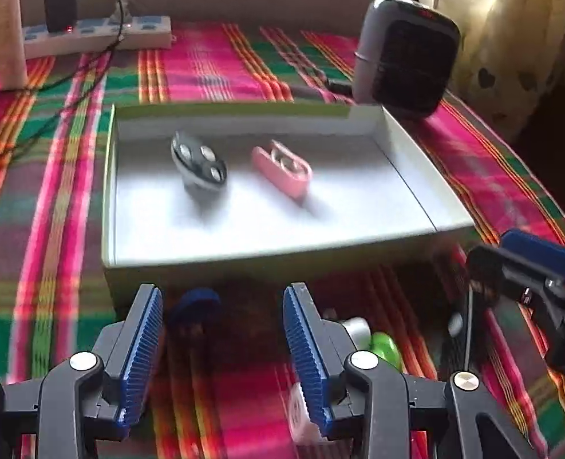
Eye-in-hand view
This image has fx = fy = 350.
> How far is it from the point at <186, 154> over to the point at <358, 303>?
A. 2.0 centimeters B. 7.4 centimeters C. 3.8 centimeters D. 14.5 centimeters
D
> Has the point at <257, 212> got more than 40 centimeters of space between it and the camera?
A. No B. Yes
A
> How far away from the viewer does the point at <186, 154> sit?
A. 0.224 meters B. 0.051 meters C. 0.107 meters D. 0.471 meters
A
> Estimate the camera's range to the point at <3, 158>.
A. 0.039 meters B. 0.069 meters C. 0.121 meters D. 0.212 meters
D
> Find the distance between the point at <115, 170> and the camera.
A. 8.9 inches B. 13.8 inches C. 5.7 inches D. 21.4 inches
A
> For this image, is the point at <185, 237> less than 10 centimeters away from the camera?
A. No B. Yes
A
